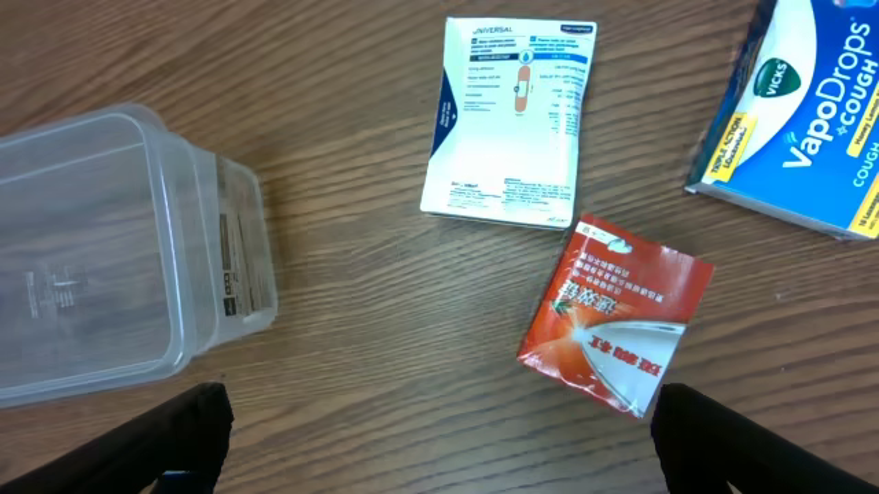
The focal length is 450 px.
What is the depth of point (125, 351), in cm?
32.8
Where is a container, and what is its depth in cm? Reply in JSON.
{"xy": [139, 279], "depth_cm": 32.7}
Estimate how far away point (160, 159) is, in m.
0.20
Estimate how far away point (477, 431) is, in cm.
27.3
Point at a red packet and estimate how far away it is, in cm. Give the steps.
Pixel: (626, 287)
Opposite edges: (578, 388), (649, 241)
Size in the image = √((649 - 578)² + (388 - 241)²) = 163 px
Physical size ≈ 8.5 cm
Distance = focal length × physical size / size in the image = 450 × 8.5 / 163 = 23.5 cm
